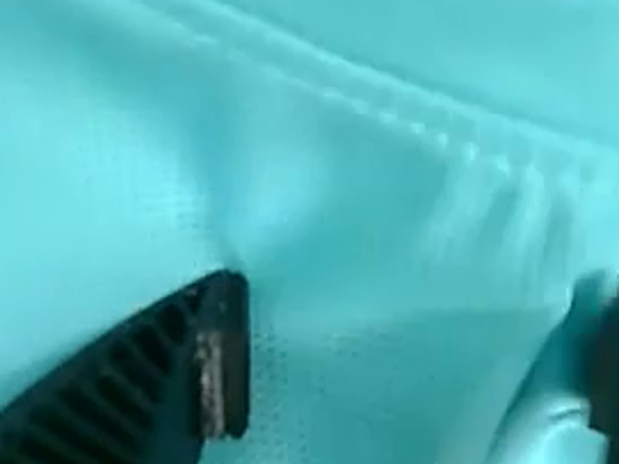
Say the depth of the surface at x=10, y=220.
Around 125 millimetres.

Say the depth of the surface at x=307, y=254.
Around 128 millimetres.

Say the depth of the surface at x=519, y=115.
Around 119 millimetres.

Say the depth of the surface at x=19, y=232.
Around 126 millimetres.

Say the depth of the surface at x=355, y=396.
Around 132 millimetres.

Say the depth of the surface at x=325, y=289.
Around 129 millimetres.

